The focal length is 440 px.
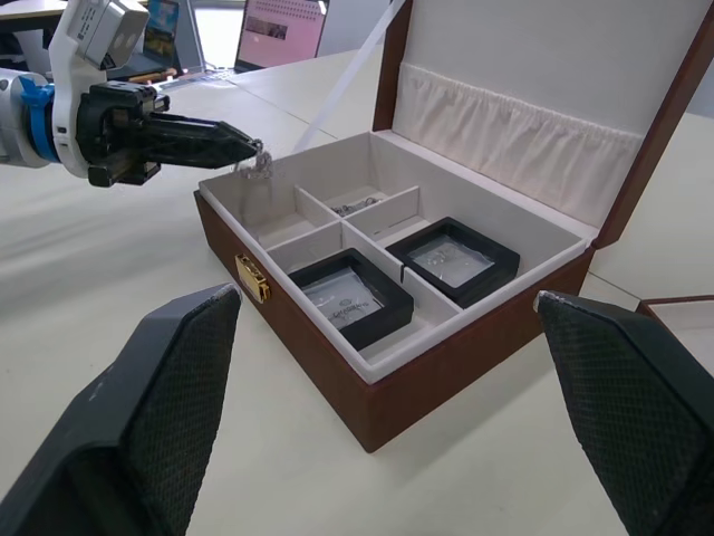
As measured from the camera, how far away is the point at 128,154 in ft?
0.935

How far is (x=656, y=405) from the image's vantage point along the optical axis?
65 mm

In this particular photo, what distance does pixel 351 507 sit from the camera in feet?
0.647

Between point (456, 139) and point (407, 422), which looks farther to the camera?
point (456, 139)

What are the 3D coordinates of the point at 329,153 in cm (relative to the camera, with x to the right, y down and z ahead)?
(-2.4, -9.6, 37.1)

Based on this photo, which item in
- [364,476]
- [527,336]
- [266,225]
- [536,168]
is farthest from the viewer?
[266,225]

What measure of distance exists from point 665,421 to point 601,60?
10.38 inches

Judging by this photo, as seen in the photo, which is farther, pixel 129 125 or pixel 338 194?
pixel 338 194

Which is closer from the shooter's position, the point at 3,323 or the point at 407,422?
the point at 407,422

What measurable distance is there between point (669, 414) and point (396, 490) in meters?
0.165

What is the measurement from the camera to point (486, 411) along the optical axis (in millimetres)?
235

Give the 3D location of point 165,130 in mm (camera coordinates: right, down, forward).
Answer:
(-126, -89, 282)

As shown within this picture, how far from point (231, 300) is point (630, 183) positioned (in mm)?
233

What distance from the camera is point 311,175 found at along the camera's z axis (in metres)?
0.367

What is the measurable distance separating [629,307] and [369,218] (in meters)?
0.194

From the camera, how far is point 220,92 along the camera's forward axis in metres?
0.690

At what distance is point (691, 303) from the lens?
0.891ft

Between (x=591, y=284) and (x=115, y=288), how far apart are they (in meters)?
0.347

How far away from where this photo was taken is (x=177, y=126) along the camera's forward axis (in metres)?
0.283

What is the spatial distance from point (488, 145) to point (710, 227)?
0.210m

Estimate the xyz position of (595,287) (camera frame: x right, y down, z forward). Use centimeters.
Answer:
(16.9, 1.5, 30.6)

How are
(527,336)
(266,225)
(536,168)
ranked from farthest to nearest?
(266,225) > (536,168) > (527,336)

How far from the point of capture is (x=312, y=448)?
0.220 meters
